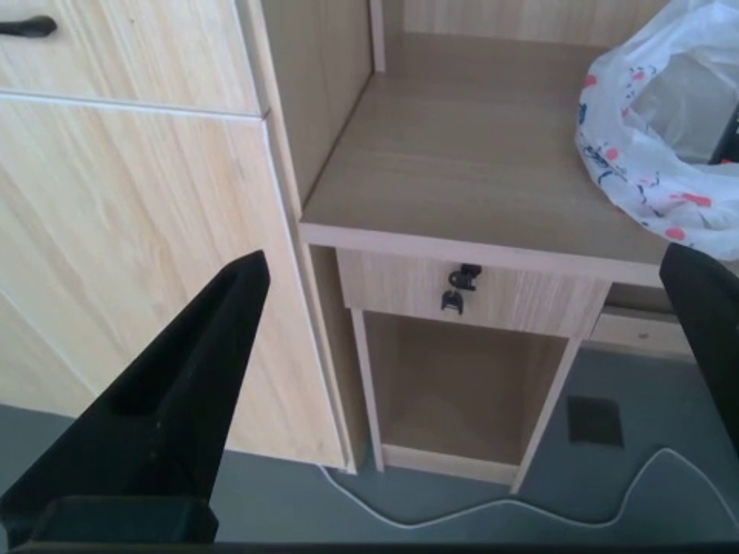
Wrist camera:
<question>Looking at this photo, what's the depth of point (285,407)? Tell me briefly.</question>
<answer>Around 0.788 m.</answer>
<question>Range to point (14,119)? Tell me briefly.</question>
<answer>Roughly 0.484 m.</answer>
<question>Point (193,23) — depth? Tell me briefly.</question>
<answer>About 0.379 m.</answer>
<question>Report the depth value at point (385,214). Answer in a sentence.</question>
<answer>The camera is 0.498 m from point (385,214).</answer>
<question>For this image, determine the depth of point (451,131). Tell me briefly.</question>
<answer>Roughly 0.583 m from the viewpoint.</answer>
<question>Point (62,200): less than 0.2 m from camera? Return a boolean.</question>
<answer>False</answer>
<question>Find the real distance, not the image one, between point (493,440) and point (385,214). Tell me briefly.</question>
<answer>Close to 0.582 m.</answer>
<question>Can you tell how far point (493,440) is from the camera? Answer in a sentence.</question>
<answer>It's 0.902 m away.</answer>
